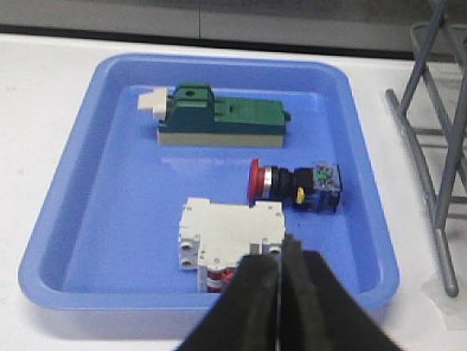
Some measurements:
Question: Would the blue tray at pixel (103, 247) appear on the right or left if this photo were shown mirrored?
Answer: right

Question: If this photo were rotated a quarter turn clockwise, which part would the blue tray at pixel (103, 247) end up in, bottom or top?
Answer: top

